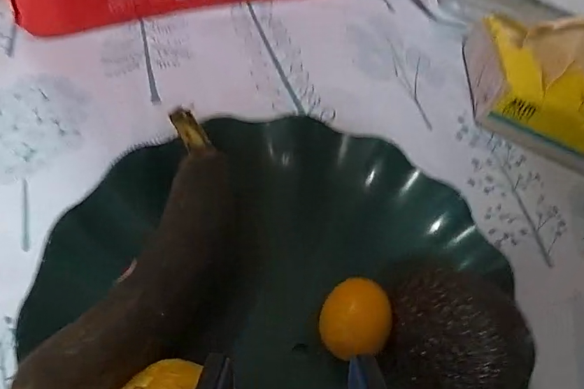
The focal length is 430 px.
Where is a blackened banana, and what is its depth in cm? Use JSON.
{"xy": [148, 304], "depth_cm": 15.3}
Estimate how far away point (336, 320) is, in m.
0.172
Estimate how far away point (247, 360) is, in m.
0.182
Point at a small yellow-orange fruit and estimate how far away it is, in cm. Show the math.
Position in the image: (354, 318)
Edge pixels: (317, 326), (392, 309)
Apparent size = √((392 - 317)² + (326 - 309)²) = 77 px
True size ≈ 3.2 cm
Distance from the camera = focal length · true size / apparent size = 430 · 3.2 / 77 = 17.9 cm
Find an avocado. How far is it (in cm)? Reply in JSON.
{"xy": [456, 339], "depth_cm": 15.5}
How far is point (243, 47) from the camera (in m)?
0.266
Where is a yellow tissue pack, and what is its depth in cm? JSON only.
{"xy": [547, 94], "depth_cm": 24.7}
